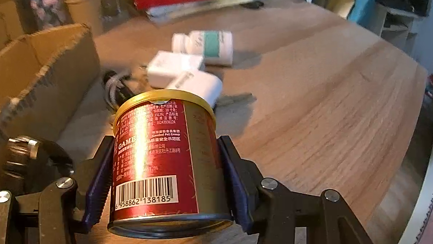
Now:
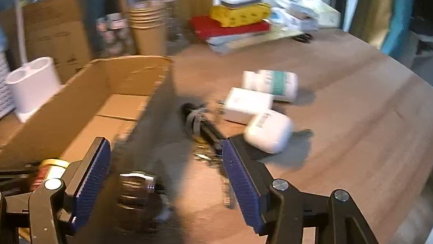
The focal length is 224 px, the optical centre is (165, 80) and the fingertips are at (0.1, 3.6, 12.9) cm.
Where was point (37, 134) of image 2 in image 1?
out of view
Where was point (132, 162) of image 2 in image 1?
[32, 129]
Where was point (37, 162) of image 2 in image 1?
out of view
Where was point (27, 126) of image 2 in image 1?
out of view
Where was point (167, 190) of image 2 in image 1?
[74, 163]
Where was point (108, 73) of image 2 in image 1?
[35, 49]
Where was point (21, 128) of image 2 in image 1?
out of view
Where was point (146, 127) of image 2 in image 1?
[52, 95]
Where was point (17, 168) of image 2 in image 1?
out of view
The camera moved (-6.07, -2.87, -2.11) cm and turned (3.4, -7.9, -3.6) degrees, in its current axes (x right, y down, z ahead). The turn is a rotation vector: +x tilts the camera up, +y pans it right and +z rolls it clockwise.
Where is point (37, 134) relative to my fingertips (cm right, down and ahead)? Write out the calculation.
Match in image 1: out of view, so can't triangulate
Depth ≈ 22.3 cm
Right of the camera ≈ -14.9 cm
Down from the camera ≈ 6.2 cm
From the fingertips = (right, down, depth) − fingertips = (-14.9, 6.2, 22.3) − (0.1, 3.6, 12.9) = (-15.0, 2.6, 9.4) cm
Between the fingers? no
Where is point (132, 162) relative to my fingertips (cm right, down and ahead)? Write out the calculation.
Match in image 1: (32, 129)
Lens distortion: too large to triangulate
Depth ≈ 19.3 cm
Right of the camera ≈ -3.0 cm
Down from the camera ≈ 7.4 cm
From the fingertips = (right, down, depth) − fingertips = (-3.0, 7.4, 19.3) − (0.1, 3.6, 12.9) = (-3.1, 3.8, 6.4) cm
Between the fingers? no
